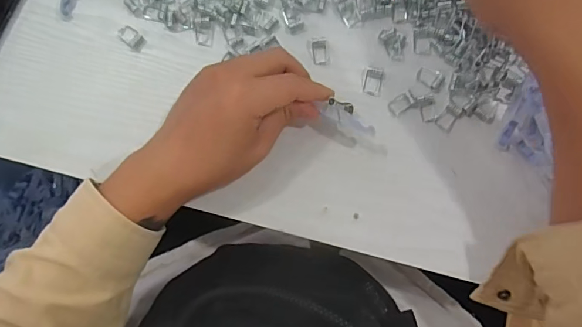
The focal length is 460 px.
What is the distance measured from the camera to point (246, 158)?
0.35 metres

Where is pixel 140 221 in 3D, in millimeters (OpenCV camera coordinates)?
(-113, 43, 344)

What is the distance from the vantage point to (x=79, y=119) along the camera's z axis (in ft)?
1.33

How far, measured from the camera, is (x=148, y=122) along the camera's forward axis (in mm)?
401

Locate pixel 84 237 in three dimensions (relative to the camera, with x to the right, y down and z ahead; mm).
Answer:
(-153, 55, 341)

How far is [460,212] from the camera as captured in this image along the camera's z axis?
0.38 metres

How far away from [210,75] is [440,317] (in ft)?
1.04

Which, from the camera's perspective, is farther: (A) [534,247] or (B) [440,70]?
(B) [440,70]

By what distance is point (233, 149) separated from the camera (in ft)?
1.09

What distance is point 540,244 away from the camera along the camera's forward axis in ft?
1.06

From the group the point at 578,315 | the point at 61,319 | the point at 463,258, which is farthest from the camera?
the point at 463,258

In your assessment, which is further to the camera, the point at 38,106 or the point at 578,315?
the point at 38,106

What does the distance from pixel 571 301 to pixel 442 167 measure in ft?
0.44

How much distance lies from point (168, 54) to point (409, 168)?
232 mm

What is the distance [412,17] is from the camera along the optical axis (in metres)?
0.40

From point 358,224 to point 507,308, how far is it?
137mm

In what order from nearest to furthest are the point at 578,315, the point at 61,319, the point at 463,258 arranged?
1. the point at 578,315
2. the point at 61,319
3. the point at 463,258

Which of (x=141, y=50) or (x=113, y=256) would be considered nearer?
(x=113, y=256)

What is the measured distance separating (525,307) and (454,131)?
152 millimetres

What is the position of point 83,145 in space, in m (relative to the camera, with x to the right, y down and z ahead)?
(-0.182, -0.016, 0.403)

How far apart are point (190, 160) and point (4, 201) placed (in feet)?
2.70

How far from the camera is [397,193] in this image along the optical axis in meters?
0.39

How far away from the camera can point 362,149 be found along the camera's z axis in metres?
0.39
